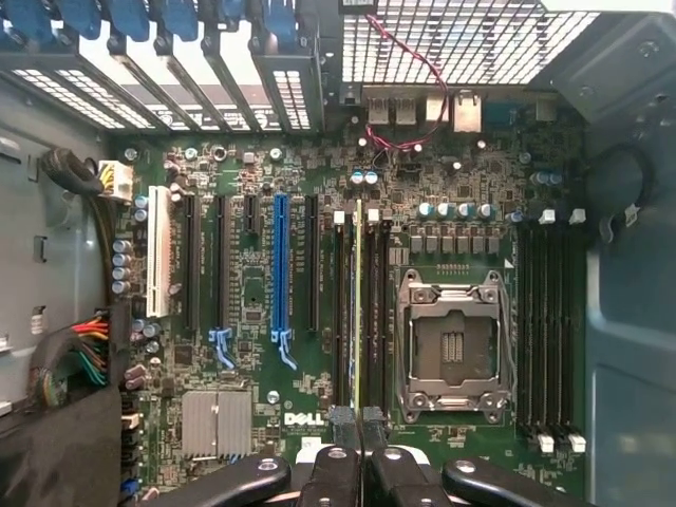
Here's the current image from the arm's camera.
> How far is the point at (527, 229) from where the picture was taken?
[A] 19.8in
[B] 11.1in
[B] 11.1in
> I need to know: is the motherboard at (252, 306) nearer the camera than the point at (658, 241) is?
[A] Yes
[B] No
[B] No
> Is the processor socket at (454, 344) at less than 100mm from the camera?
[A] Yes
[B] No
[B] No
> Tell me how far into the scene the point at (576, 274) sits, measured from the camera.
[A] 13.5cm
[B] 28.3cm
[B] 28.3cm
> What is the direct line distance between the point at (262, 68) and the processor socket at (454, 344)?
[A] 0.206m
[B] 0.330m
[A] 0.206m
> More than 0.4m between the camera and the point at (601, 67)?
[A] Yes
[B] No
[B] No
